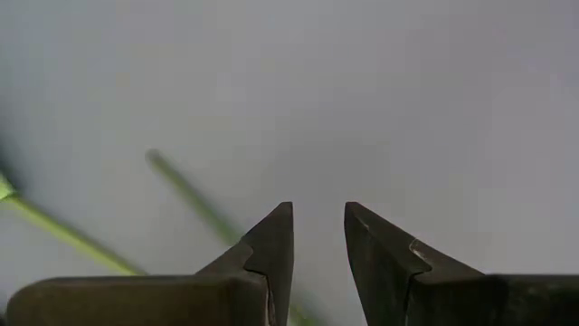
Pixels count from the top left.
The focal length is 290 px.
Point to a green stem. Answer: (189, 196)
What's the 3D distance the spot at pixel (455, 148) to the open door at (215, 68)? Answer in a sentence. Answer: I'd need a view that shows the open door, and this one doesn't.
